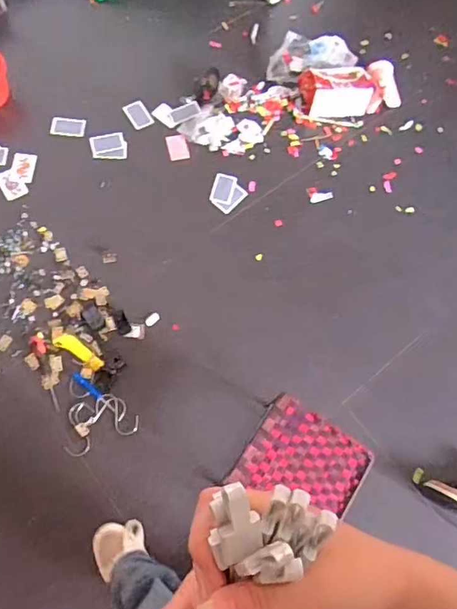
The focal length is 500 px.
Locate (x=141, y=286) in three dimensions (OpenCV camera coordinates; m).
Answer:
(-0.229, -0.046, 1.327)

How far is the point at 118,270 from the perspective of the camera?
1.33m

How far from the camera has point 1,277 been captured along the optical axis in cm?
131.2

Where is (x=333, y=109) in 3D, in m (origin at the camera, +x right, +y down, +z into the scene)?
(0.311, -0.575, 1.479)

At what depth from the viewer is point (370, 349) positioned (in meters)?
1.34

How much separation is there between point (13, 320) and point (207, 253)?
1.736ft

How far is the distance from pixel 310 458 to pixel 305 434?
0.05 m

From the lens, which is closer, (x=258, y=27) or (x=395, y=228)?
(x=395, y=228)

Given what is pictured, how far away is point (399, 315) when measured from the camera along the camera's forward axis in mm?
1374

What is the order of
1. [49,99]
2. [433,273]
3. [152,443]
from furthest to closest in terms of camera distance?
[49,99], [433,273], [152,443]

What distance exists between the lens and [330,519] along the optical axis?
236mm

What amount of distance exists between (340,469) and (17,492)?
0.75 m

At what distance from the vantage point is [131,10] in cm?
160.8

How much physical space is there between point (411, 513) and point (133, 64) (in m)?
1.50

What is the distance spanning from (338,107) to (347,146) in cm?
11.5

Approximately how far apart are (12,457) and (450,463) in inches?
41.90

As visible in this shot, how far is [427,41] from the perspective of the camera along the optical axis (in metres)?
1.62

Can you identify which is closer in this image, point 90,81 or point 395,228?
point 395,228

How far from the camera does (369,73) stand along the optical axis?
1468 mm

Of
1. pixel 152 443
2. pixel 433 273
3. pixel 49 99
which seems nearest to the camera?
pixel 152 443

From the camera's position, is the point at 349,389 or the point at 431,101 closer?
the point at 349,389

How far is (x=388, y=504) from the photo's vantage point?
119.7cm

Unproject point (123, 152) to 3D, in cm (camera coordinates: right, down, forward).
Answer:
(-30.2, -43.5, 143.7)
